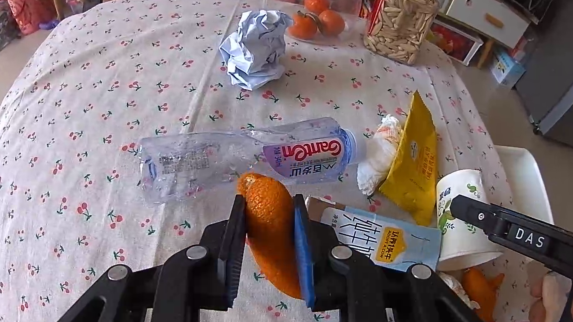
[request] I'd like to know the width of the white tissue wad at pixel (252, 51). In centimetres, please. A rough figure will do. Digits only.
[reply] 7
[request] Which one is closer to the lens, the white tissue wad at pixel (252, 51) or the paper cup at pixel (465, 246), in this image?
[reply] paper cup
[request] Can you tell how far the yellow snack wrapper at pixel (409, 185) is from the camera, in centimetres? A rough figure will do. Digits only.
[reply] 21
